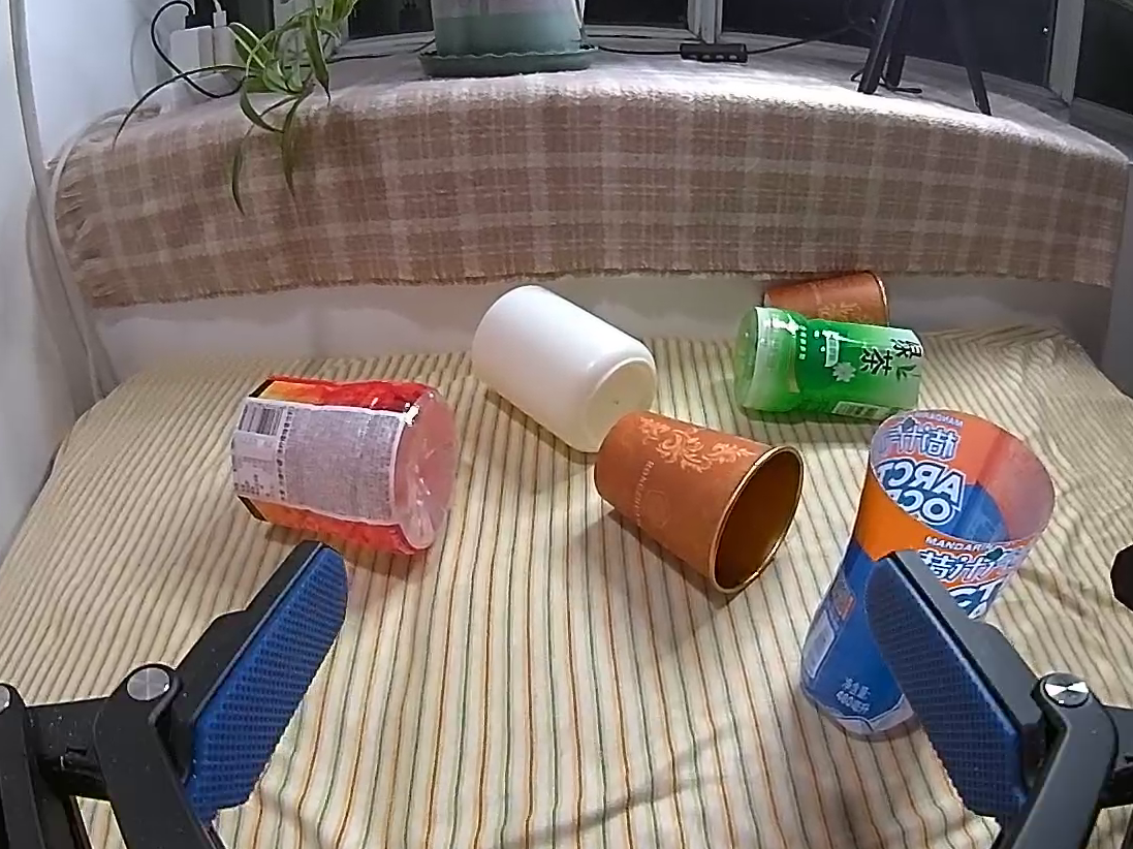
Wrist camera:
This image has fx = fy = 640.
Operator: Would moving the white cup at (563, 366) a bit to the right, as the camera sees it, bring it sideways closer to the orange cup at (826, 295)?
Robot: yes
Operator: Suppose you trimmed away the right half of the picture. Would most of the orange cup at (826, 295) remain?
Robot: no
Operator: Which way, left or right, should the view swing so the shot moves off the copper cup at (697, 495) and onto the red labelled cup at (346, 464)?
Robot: left
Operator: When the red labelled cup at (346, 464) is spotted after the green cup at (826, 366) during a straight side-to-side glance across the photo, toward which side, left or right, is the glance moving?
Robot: left
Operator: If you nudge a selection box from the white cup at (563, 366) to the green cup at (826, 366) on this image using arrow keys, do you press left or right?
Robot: right
